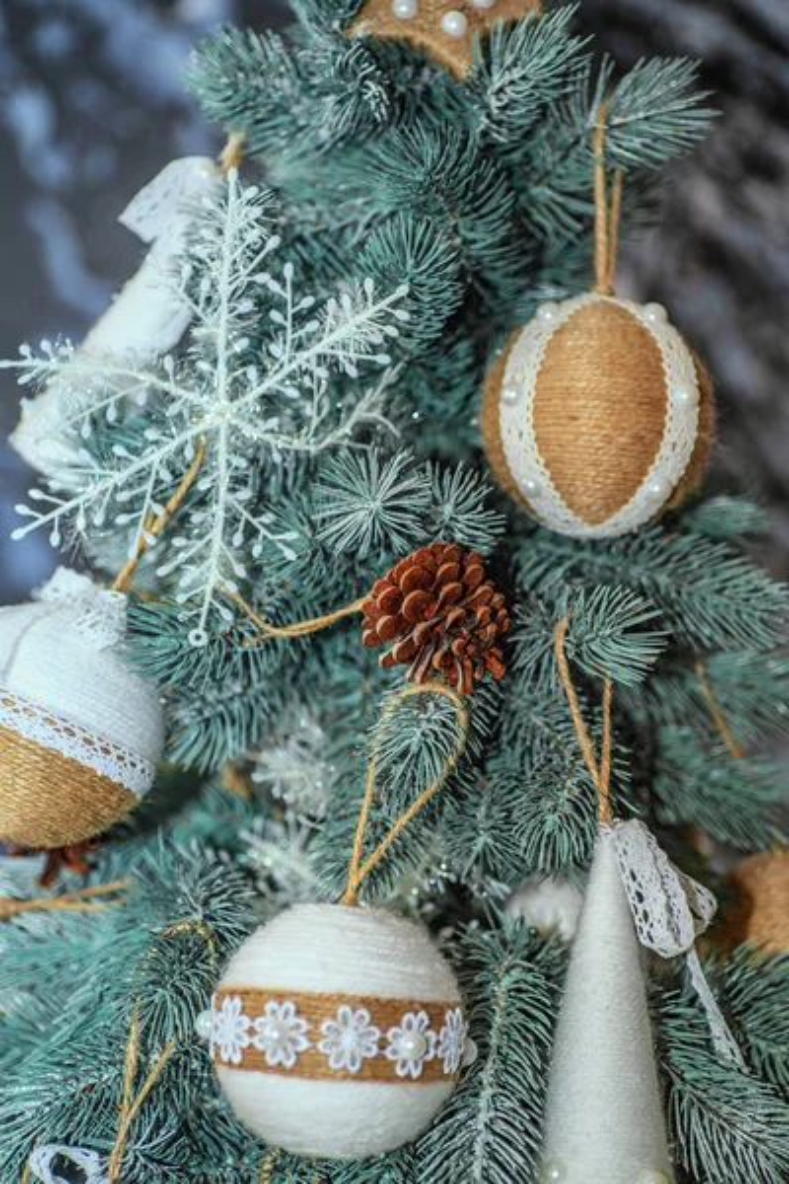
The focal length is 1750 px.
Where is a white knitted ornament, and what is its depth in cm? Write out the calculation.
Location: (129, 310)
Edge pixels: (38, 468), (212, 160)
Size in pixels = sqrt((212 - 38)^2 + (468 - 160)^2) = 354 px
Actual size ≈ 13.3 cm
Distance = focal length * actual size / size in pixels = 1750 * 13.3 / 354 = 65.7 cm
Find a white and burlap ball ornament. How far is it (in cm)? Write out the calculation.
Location: (338, 1031)
Edge pixels: (312, 1155), (361, 908)
Size in pixels = sqrt((361 - 312)^2 + (1155 - 908)^2) = 252 px
Actual size ≈ 7.5 cm
Distance = focal length * actual size / size in pixels = 1750 * 7.5 / 252 = 52.1 cm
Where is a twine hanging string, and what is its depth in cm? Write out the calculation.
Location: (135, 1054)
Edge pixels: (107, 1177), (194, 922)
Size in pixels = sqrt((194 - 107)^2 + (1177 - 922)^2) = 269 px
Actual size ≈ 9.0 cm
Distance = focal length * actual size / size in pixels = 1750 * 9.0 / 269 = 58.6 cm
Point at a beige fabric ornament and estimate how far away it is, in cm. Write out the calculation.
Location: (616, 993)
Edge pixels: (565, 618), (612, 1183)
Size in pixels = sqrt((612 - 565)^2 + (1183 - 618)^2) = 567 px
Actual size ≈ 18.3 cm
Distance = focal length * actual size / size in pixels = 1750 * 18.3 / 567 = 56.5 cm
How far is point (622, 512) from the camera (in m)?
0.616
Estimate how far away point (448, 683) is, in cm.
59.6
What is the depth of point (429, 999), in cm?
53.4
